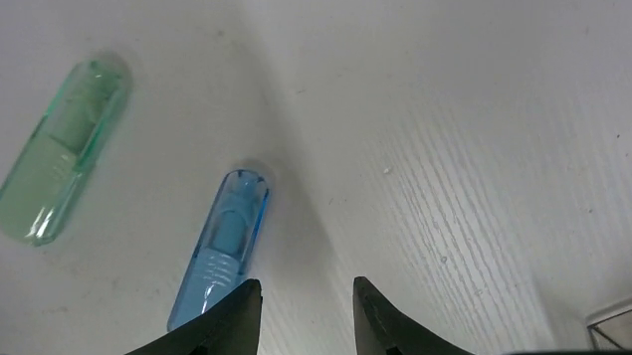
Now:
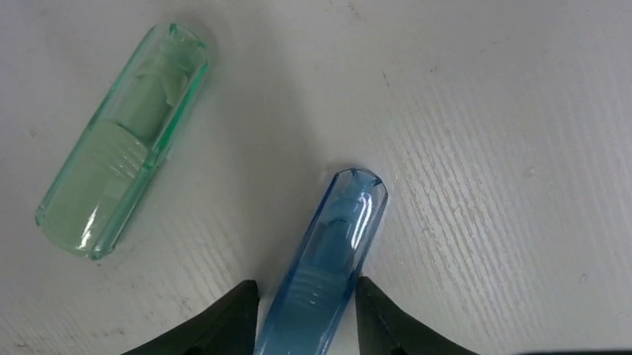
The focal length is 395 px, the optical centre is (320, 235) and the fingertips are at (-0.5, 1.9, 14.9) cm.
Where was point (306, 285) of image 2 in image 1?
[208, 266]
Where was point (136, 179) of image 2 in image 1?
[70, 182]
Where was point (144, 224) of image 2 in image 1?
[81, 218]
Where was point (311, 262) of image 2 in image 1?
[210, 246]
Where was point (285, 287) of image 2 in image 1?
[192, 268]
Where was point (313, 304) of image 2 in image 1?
[213, 281]
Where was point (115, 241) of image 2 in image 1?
[55, 231]
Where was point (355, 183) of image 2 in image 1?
[241, 181]
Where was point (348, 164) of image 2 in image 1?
[239, 167]
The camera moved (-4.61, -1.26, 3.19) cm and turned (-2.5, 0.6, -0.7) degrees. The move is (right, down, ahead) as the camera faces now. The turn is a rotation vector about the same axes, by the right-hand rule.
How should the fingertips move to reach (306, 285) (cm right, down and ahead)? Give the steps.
Match in image 1: (208, 266)
Lens distortion: small
Corrected for the turn = (208, 266) rotated by (2.5, -0.6, 0.7) degrees = (204, 247)
Parallax in x = 204 - 306 = -102 px
Pixels from centre = 204 - 320 = -116 px
Depth = (focal length · move right - pixels from centre · move ahead) / parallax = (395 · (-4.61) - (-116) · 3.19) / (-102) = (-1820.95 - (-370.04)) / (-102) = -1450.91 / (-102) = 14.2 cm
Right of the camera = (x - centre x) · depth / focal length = (306 - 320) · 14.2 / 395 = -0.5 cm
Down from the camera = (y - centre y) · depth / focal length = (285 - 235) · 14.2 / 395 = 1.8 cm
Offset = (right, down, depth) - fingertips = (-0.5, 1.8, 14.2) - (-0.5, 1.9, 14.9) = (0.0, -0.1, -0.7) cm
If I closed now, would that point be between the fingertips? yes
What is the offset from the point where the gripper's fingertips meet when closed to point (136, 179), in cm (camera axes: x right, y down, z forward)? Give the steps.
Match in image 1: (70, 182)
Lens distortion: small
Corrected for the turn = (70, 182) rotated by (2.5, -0.6, 0.7) degrees = (63, 161)
Parallax in x = 63 - 136 = -73 px
Pixels from centre = 63 - 320 = -257 px
Depth = (focal length · move right - pixels from centre · move ahead) / parallax = (395 · (-4.61) - (-257) · 3.19) / (-73) = (-1820.95 - (-819.83)) / (-73) = -1001.12 / (-73) = 13.7 cm
Right of the camera = (x - centre x) · depth / focal length = (136 - 320) · 13.7 / 395 = -6.4 cm
Down from the camera = (y - centre y) · depth / focal length = (179 - 235) · 13.7 / 395 = -1.9 cm
Offset = (right, down, depth) - fingertips = (-6.4, -1.9, 13.7) - (-0.5, 1.9, 14.9) = (-5.9, -3.8, -1.2) cm
If I closed now, would that point be between the fingertips? no
